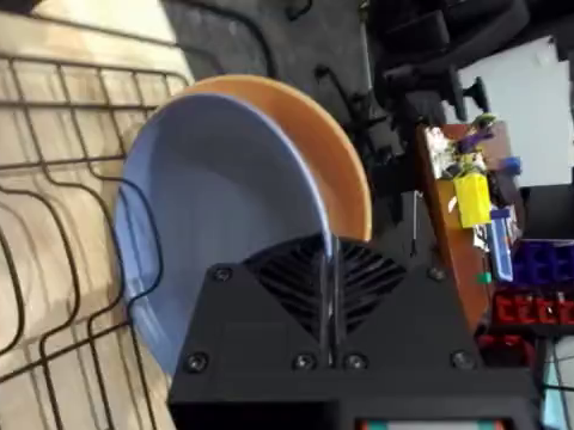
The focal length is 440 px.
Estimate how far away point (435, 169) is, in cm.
129.9
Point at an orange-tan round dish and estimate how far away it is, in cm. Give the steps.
Pixel: (317, 136)
Edge pixels: (226, 75), (371, 211)
Span in pixels = sqrt((371 - 226)^2 + (211 - 75)^2) = 199 px
True span: about 12.4 cm
Depth = focal length * true span / span in pixels = 440 * 12.4 / 199 = 27.4 cm
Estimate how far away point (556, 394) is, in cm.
211.0
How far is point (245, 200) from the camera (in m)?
0.23
